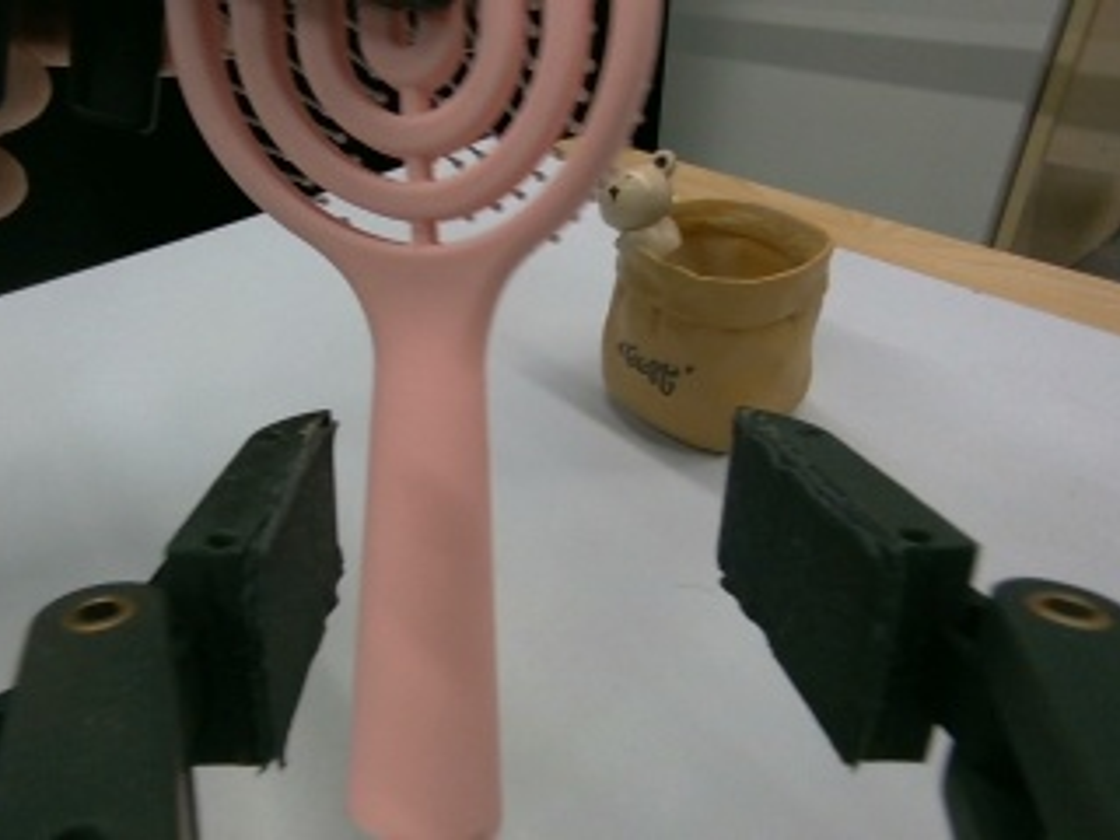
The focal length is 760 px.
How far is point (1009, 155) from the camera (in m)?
1.213
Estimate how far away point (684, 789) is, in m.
0.198
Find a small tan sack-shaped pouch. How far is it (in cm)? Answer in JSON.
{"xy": [712, 323], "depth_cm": 26.7}
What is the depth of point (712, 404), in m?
0.285
